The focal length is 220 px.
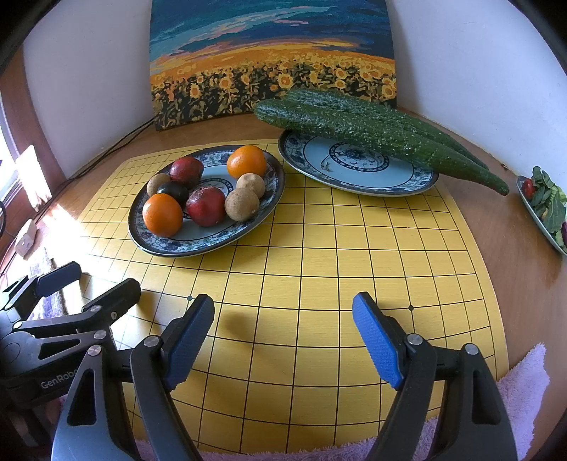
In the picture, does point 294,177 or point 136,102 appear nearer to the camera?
point 294,177

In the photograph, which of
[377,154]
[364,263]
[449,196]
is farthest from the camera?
[377,154]

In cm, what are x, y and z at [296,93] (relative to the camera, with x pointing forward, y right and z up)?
(24.6, 1.7, 19.5)

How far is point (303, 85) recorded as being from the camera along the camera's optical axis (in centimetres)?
32.8

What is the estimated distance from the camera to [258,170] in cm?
18.1

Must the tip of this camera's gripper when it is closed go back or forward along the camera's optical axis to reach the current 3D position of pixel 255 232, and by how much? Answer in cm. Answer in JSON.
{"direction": "forward", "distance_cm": 3.5}

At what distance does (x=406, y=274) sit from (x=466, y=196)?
0.15m

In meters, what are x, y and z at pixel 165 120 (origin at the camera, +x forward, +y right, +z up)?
(0.355, -0.246, 0.243)

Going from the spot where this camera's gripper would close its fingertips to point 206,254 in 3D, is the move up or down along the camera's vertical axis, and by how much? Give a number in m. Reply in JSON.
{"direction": "up", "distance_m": 0.024}

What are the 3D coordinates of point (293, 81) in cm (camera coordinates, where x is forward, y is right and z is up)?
(32.3, 1.8, 28.7)

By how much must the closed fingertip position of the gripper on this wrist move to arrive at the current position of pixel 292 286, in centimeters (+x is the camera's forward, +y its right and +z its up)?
(0.5, 0.4, 0.6)

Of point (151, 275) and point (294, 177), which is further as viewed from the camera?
point (294, 177)

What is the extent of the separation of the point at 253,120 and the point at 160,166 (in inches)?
6.93

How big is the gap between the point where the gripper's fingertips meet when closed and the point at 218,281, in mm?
47

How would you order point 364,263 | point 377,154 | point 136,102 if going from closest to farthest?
1. point 364,263
2. point 377,154
3. point 136,102

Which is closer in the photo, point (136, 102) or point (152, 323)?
point (152, 323)

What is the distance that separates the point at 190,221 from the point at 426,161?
0.717 feet

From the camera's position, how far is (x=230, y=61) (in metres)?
0.30

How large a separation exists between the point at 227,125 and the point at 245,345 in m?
0.34

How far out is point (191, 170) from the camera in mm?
183

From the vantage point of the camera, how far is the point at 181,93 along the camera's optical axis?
32.7cm

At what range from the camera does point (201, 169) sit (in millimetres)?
192

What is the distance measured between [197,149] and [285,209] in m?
0.18

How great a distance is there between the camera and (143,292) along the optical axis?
134 millimetres

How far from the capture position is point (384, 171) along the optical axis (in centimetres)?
19.9

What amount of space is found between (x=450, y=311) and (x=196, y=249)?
0.18 m

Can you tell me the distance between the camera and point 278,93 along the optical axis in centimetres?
33.7
